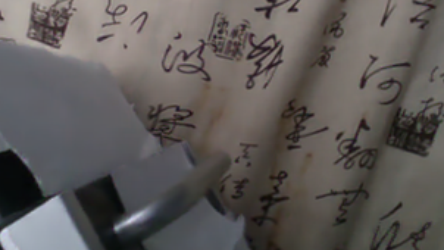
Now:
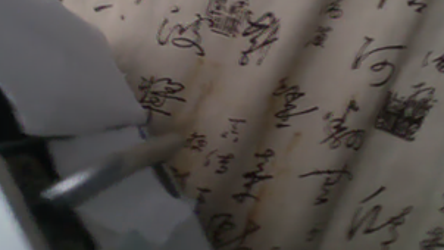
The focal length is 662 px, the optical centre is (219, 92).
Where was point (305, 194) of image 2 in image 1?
[323, 215]
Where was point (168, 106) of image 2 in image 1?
[178, 133]
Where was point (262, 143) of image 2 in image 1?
[275, 165]
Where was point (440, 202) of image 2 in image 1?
out of view
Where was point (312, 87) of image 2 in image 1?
[320, 107]
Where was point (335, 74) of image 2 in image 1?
[343, 93]
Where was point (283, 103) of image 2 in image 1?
[292, 125]
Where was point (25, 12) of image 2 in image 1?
[33, 64]
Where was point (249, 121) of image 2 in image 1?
[260, 145]
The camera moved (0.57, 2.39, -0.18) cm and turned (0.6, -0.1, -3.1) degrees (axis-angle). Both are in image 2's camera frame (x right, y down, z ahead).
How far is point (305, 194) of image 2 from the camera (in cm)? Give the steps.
Match in image 1: (323, 215)
Lens distortion: small
Without the rotation = (323, 215) rotated by (-0.6, 0.1, 3.1) degrees = (317, 228)
Disparity in y = 228 - 194 = 34 px
Pixels from centre = 228 - 92 = 136 px
Depth = (focal length * move down - pixels from centre * move ahead) / disparity = (662 * 2.39 - 136 * (-0.18)) / 34 = (1582.18 - (-24.48)) / 34 = 1606.66 / 34 = 47.3 cm
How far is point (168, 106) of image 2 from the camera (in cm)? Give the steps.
Match in image 1: (178, 133)
Lens distortion: small
Without the rotation = (178, 133) rotated by (-0.6, 0.1, 3.1) degrees = (177, 138)
Disparity in y = 138 - 106 = 32 px
Pixels from centre = 138 - 92 = 46 px
Depth = (focal length * move down - pixels from centre * move ahead) / disparity = (662 * 2.39 - 46 * (-0.18)) / 32 = (1582.18 - (-8.28)) / 32 = 1590.46 / 32 = 49.7 cm
